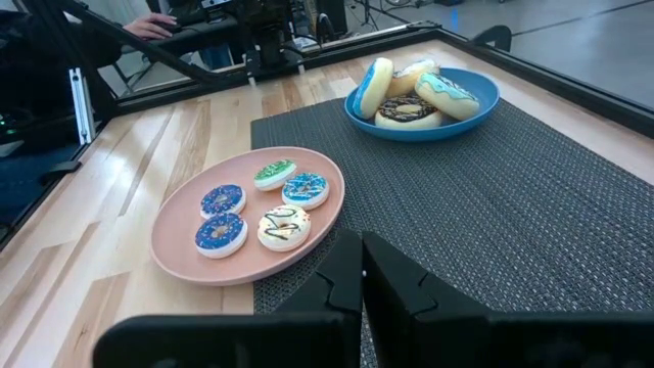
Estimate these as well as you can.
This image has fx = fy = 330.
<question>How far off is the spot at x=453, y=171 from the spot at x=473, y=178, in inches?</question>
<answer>0.9 inches</answer>
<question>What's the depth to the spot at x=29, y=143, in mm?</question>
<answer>672 millimetres</answer>
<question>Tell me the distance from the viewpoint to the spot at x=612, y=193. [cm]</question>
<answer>29.0 centimetres</answer>
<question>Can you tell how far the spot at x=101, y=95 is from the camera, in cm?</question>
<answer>66.7 centimetres</answer>
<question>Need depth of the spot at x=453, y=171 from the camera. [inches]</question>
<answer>14.0 inches</answer>
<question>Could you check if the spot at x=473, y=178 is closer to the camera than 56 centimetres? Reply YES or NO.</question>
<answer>YES</answer>
